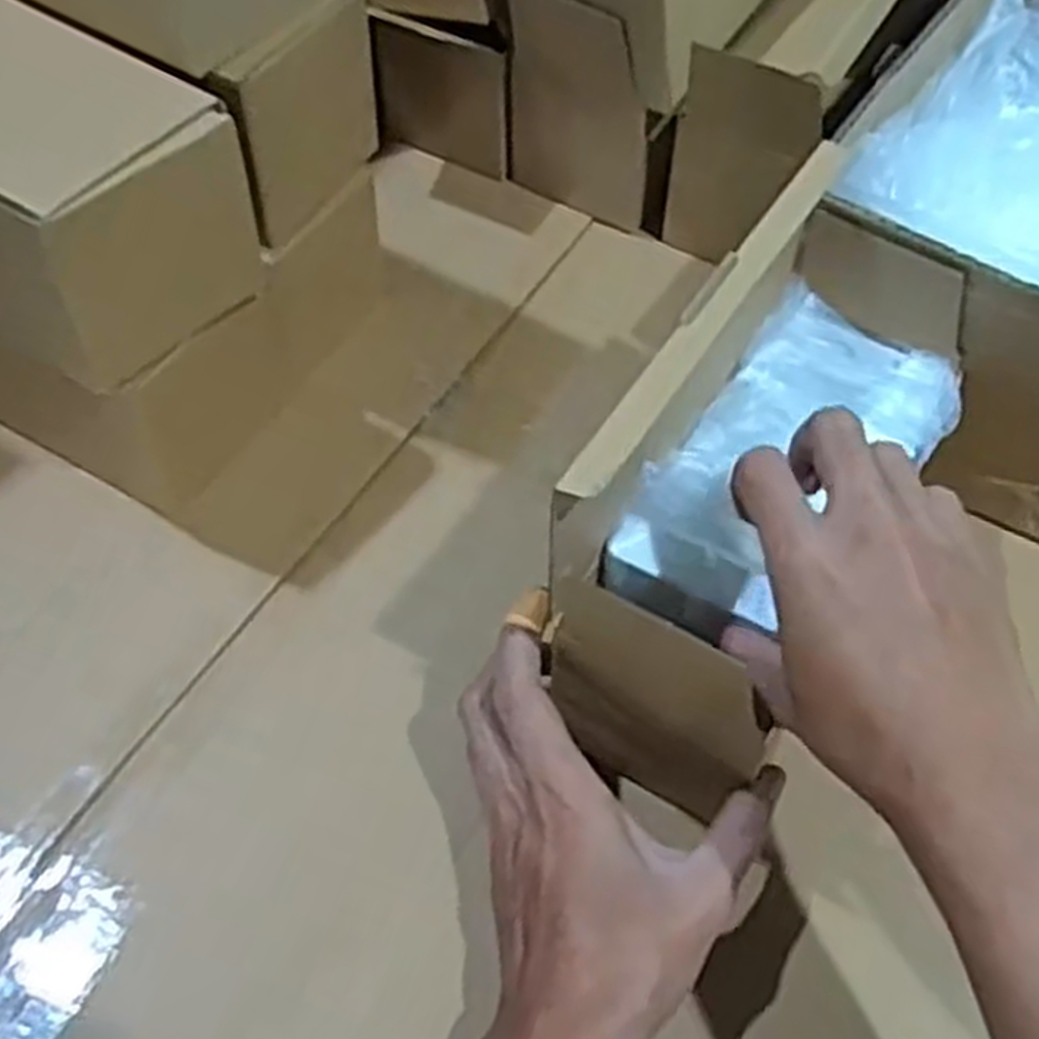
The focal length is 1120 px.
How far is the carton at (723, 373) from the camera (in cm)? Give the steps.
Opposite edges: (888, 243), (589, 760)
Actual size ≈ 24.6 cm
Size in the image = √((888 − 589)² + (760 − 243)²) = 597 px
Depth = focal length × actual size / size in the image = 1120 × 24.6 / 597 = 46.2 cm
